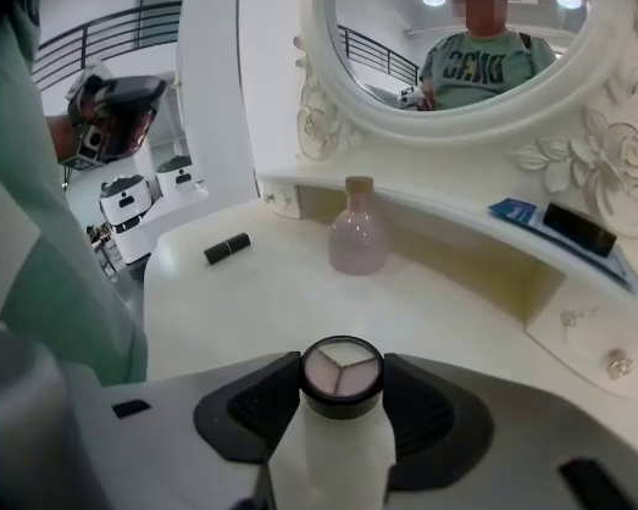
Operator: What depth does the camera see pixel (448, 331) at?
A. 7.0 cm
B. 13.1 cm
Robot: B.
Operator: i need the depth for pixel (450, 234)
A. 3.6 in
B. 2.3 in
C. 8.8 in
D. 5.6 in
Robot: C.
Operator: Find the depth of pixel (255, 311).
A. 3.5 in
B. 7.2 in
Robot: B.
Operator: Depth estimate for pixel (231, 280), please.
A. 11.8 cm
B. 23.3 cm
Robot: B.
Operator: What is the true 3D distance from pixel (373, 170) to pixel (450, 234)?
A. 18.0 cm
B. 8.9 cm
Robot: A.
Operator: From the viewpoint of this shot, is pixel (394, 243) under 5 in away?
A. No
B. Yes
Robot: A.
